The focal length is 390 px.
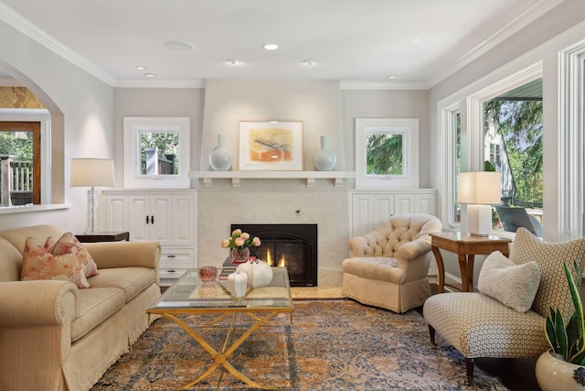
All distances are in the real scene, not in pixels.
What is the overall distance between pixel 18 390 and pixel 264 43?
127 inches

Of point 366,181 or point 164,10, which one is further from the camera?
point 366,181

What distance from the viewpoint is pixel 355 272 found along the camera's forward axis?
4.08 metres

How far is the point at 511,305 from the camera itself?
7.99 ft

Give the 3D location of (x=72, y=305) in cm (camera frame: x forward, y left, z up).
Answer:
(212, 119, -59)

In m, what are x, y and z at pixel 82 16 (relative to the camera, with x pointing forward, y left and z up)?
(3.16, 1.69, 1.44)

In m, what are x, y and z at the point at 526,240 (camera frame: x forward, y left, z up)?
(2.72, -1.62, -0.31)

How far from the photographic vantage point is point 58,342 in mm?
2033

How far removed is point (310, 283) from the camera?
4953mm

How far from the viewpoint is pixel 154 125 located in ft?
16.8

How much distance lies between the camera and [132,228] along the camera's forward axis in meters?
4.94

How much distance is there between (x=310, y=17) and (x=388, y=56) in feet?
4.22

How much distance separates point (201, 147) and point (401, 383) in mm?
3685

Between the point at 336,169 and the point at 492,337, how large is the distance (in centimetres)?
300

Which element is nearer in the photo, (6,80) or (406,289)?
(406,289)

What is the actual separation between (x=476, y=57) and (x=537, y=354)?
9.54 feet

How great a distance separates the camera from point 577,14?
2691mm

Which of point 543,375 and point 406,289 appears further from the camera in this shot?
point 406,289

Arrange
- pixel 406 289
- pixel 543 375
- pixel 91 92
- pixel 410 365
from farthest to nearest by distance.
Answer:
pixel 91 92, pixel 406 289, pixel 410 365, pixel 543 375

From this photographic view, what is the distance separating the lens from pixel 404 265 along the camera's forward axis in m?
3.74

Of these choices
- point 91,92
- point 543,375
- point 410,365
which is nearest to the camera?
point 543,375

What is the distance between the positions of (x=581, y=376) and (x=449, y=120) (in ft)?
11.4

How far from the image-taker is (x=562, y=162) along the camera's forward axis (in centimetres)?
285
